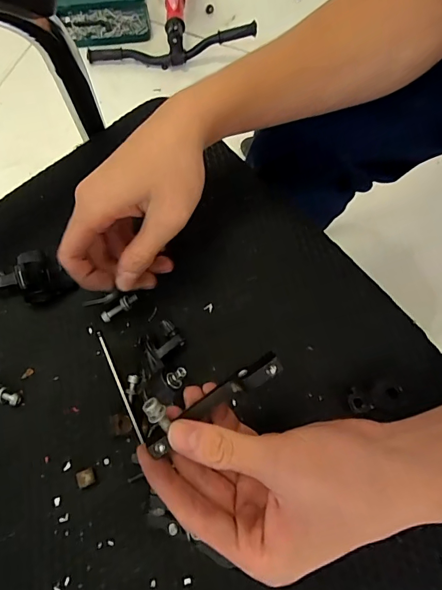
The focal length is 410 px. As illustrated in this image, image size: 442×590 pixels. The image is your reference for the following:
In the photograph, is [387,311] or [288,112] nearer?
[288,112]

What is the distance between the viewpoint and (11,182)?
0.861 metres

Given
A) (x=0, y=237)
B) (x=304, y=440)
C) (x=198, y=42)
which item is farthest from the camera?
(x=198, y=42)

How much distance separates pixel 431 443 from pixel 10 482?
0.882ft

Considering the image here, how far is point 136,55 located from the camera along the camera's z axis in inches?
37.11

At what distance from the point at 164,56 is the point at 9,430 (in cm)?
95.9

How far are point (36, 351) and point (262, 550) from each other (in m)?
0.206

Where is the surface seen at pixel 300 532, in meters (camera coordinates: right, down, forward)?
(0.034, 0.111, 0.217)

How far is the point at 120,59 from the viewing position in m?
0.936

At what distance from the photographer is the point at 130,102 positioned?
37.54 inches

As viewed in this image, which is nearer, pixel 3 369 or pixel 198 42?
pixel 3 369

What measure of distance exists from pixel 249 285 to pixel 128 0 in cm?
102.8

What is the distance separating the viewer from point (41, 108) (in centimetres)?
89.1

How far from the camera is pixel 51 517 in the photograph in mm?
287

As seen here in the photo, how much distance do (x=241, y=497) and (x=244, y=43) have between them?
1007 millimetres

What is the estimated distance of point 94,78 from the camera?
2.999ft

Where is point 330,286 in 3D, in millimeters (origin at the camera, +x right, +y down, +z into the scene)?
(85, -10, 364)

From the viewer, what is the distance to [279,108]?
293 mm

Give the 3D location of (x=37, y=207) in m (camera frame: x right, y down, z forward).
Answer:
(-0.167, -0.080, 0.340)

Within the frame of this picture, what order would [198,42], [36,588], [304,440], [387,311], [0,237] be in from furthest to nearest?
[198,42] → [387,311] → [0,237] → [36,588] → [304,440]

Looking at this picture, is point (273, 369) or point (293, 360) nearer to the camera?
point (273, 369)

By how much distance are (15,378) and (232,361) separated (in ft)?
0.561

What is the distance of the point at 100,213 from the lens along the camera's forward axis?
23.9cm
